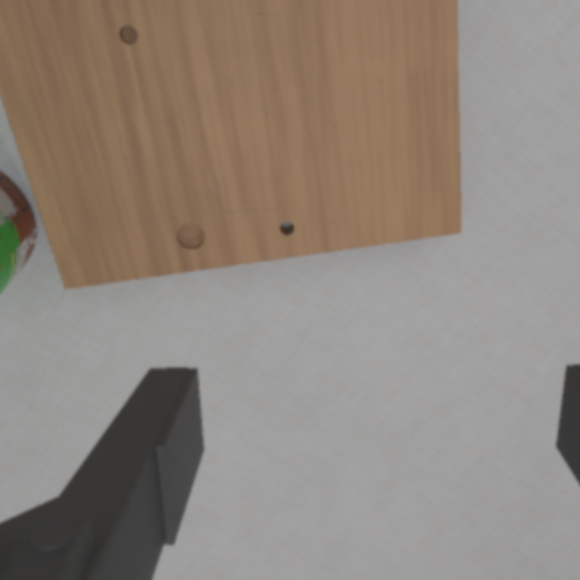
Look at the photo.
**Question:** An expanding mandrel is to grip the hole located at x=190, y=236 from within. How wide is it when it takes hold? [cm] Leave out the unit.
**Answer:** 1

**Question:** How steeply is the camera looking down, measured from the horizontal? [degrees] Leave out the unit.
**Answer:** 64

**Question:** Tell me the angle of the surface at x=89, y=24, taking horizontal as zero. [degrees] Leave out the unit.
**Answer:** 0

